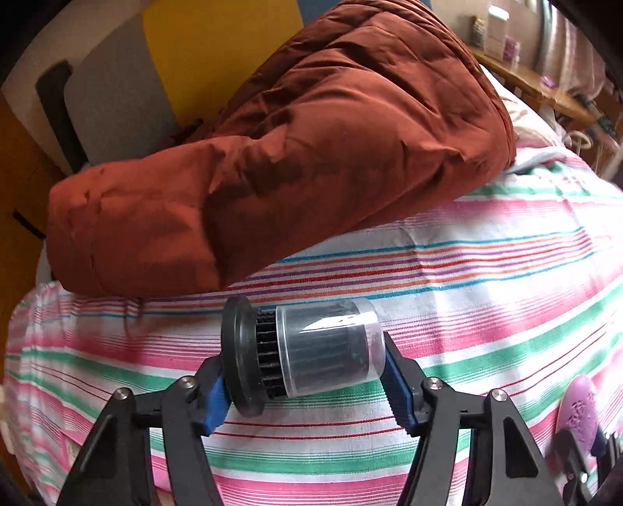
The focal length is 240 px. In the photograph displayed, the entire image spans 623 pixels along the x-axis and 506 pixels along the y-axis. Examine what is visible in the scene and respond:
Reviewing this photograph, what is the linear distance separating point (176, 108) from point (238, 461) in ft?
2.34

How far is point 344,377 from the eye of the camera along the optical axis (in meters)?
0.09

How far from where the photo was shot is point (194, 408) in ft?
0.21

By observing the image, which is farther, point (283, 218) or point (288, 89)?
point (288, 89)

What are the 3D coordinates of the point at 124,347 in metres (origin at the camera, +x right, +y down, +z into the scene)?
(-0.155, 0.064, 0.148)

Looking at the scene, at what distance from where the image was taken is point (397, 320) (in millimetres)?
128

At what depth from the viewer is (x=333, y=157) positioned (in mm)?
110

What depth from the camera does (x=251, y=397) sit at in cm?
8.2

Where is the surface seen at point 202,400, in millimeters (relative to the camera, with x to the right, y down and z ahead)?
(-37, 45, 68)

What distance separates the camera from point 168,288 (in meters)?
0.14

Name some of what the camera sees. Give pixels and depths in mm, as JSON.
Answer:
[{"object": "rust-brown quilt", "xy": [292, 155], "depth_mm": 110}, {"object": "round brush", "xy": [301, 356], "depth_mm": 87}, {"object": "striped bedsheet", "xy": [486, 280], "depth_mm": 125}]

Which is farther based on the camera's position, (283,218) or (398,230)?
(398,230)

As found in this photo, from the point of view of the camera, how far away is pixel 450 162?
11.9cm

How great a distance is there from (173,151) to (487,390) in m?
0.24

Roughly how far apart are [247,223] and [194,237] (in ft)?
0.11

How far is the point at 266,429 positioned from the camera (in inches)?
4.35

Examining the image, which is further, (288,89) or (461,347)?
(288,89)

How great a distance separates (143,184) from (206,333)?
100 millimetres
